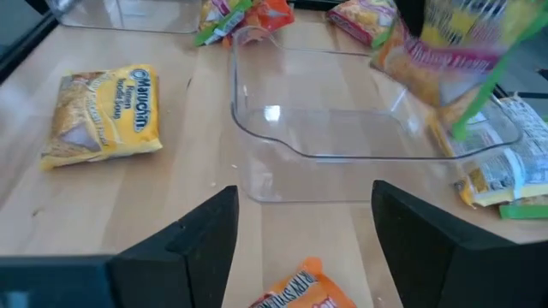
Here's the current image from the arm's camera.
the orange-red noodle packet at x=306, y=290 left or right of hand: right
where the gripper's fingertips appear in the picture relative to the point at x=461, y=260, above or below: above
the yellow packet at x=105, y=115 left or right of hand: left
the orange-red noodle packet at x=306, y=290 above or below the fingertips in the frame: below
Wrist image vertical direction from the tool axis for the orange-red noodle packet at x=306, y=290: down
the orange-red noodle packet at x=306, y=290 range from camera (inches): 7.9
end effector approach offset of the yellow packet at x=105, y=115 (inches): 7.1
